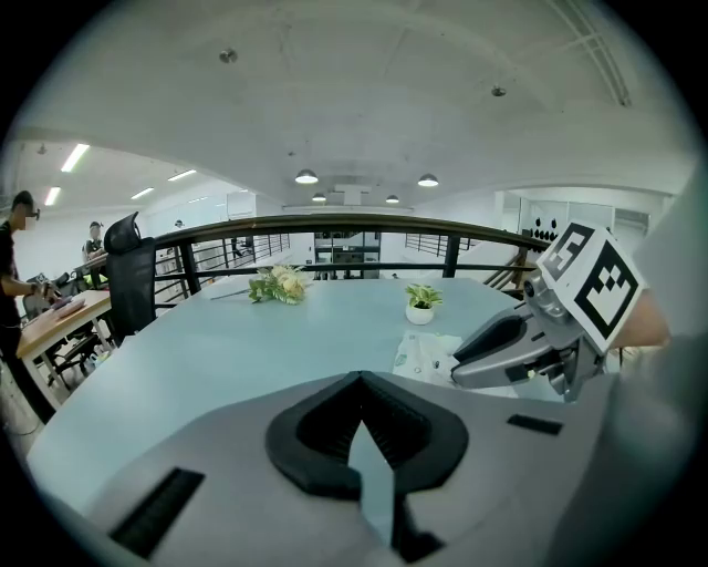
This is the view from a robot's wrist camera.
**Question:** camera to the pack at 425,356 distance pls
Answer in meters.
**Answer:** 0.191 m

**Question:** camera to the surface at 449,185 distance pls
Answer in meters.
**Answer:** 4.501 m

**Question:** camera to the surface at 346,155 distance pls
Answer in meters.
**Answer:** 3.945 m

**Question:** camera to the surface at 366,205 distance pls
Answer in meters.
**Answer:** 6.106 m

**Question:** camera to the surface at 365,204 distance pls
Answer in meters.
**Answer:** 6.079 m

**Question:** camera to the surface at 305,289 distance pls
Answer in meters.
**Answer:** 0.545 m

